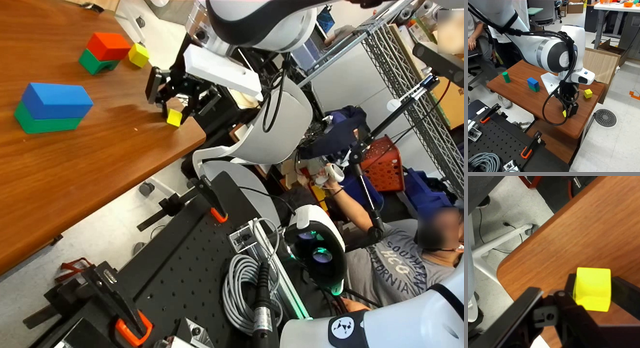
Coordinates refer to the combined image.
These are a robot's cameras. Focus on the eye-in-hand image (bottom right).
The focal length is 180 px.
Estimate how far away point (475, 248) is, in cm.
86.1
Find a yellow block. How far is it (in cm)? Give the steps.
Pixel: (592, 290)
Edges: (573, 288), (611, 290)
Apparent size = sqrt((611 - 573)**2 + (290 - 288)**2) = 38 px
Physical size ~ 3.1 cm
Depth = focal length * physical size / apparent size = 180 * 3.1 / 38 = 14.7 cm
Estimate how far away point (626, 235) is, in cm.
15.1
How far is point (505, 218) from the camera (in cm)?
96.9
